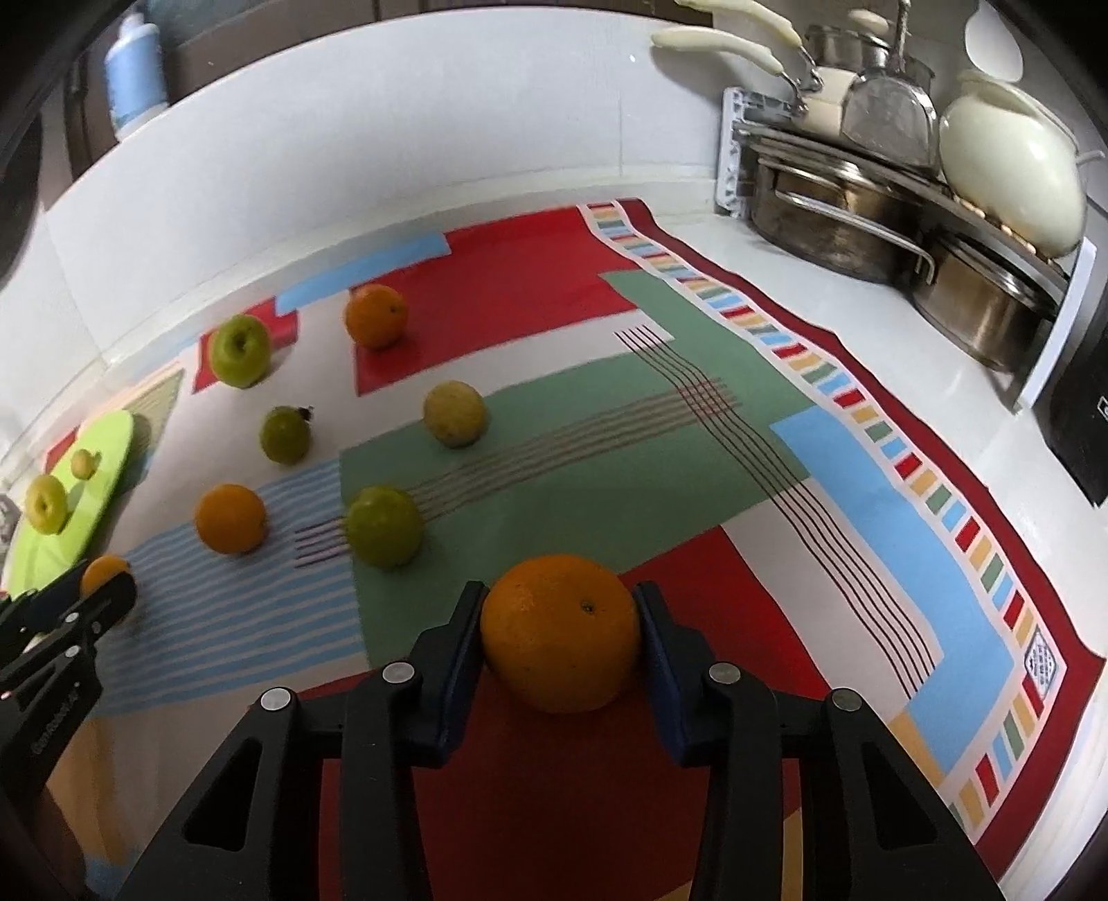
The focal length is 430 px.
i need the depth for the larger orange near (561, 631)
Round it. The larger orange near (561, 631) sits 9 cm from the camera.
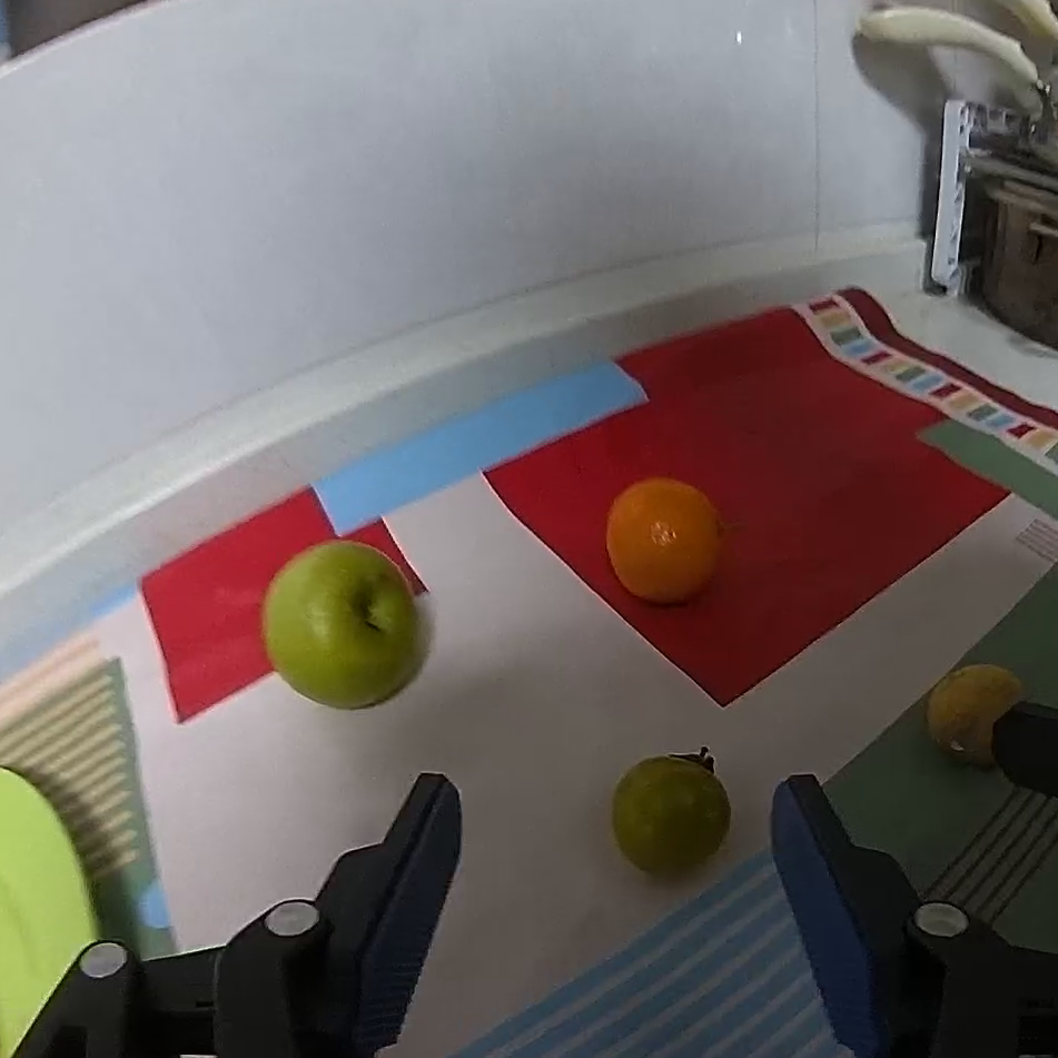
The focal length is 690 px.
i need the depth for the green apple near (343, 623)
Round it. The green apple near (343, 623) sits 18 cm from the camera.
